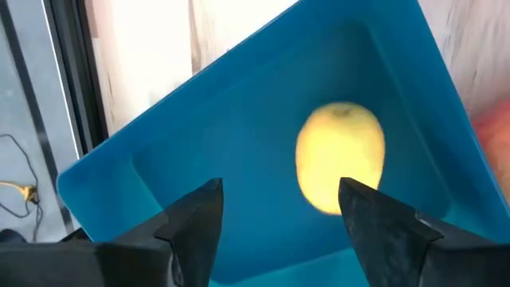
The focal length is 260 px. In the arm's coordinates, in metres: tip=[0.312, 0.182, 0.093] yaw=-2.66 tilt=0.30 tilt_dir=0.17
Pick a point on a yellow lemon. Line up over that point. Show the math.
Yellow lemon: pixel (340, 138)
Spot straight below the gripper: (302, 147)
Offset right in the picture: about 0.024 m
Offset up in the picture: about 0.010 m
Picture right, in the arm's axes = (cos(yaw), sin(yaw)) = (cos(-2.66), sin(-2.66)) = (-0.886, -0.463)
Picture up, in the arm's axes = (-sin(yaw), cos(yaw)) = (0.463, -0.886)
Move = offset right * picture right + offset up * picture up = 0.024 * (-0.886, -0.463) + 0.010 * (0.463, -0.886) = (-0.017, -0.020) m
Target = tip + move = (0.312, 0.182) + (-0.017, -0.020) = (0.295, 0.162) m
Length of the move = sqrt((-0.017)^2 + (-0.020)^2) = 0.026 m
Lined up already (within 0.02 m)? 0.026 >= 0.02, so no
